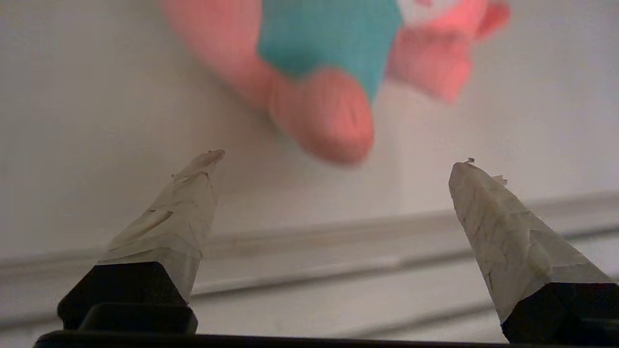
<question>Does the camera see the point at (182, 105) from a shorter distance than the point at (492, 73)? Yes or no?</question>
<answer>yes</answer>
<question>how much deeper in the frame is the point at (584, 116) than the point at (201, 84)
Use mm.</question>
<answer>86</answer>
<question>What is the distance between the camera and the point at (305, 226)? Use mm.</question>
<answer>237</answer>
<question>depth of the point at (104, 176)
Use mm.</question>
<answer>206</answer>
